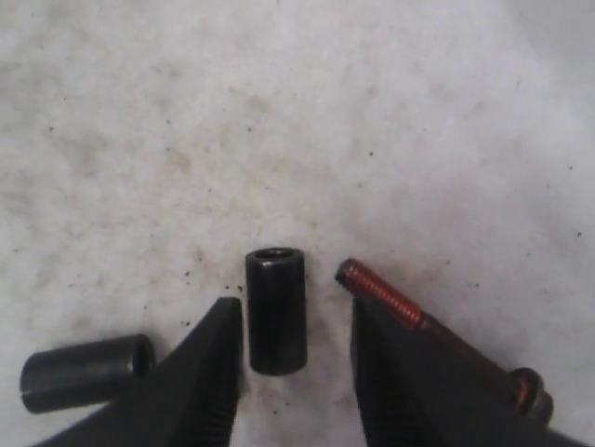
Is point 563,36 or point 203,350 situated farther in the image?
point 563,36

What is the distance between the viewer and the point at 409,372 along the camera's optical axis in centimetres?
8.1

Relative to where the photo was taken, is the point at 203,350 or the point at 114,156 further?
the point at 114,156

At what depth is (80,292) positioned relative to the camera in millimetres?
146

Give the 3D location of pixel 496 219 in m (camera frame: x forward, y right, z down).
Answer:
(0.145, 0.063, 0.005)

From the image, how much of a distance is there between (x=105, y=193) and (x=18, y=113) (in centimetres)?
3.5

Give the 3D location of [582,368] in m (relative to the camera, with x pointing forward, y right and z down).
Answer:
(0.152, 0.094, 0.055)

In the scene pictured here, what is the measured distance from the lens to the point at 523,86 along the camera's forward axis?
0.139m

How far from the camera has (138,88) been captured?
0.138 meters

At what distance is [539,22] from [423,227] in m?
0.070

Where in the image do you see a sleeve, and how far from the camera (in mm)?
[276,310], 132 mm

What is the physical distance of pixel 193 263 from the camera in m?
0.145

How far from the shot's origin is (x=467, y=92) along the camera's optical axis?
5.48 inches

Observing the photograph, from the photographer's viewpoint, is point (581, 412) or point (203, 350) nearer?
point (203, 350)

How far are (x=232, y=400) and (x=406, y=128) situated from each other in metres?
0.091

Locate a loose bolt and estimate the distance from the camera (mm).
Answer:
(432,330), 139 mm

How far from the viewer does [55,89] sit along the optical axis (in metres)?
0.138

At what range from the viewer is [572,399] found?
15.3 cm

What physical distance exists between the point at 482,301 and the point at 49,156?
14.3 cm
